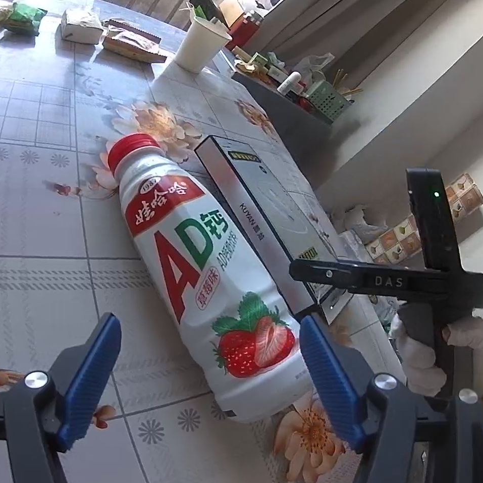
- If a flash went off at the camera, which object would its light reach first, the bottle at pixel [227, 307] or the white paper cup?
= the bottle
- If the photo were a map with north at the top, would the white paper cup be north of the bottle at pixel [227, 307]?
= yes
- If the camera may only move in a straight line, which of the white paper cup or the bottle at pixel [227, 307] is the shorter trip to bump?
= the bottle
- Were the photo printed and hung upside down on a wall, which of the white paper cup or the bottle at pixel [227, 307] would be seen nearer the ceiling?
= the bottle
